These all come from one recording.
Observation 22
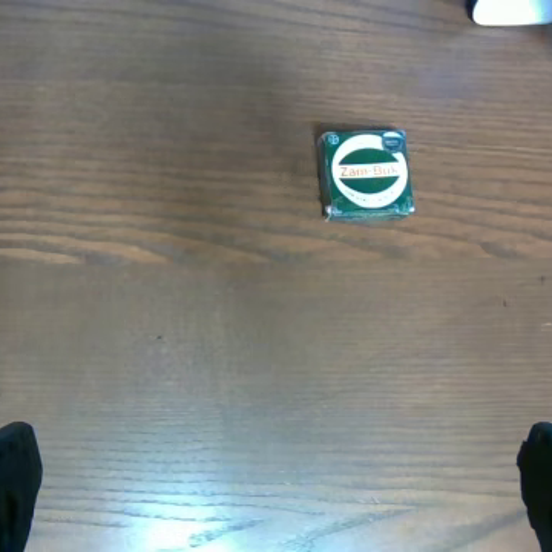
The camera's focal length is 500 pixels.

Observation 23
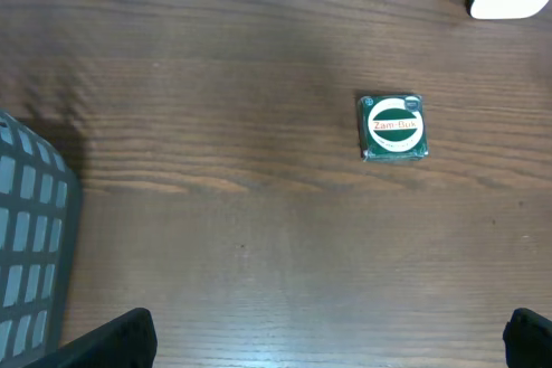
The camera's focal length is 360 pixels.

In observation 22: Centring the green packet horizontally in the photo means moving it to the left.
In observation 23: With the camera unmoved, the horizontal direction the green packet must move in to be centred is left.
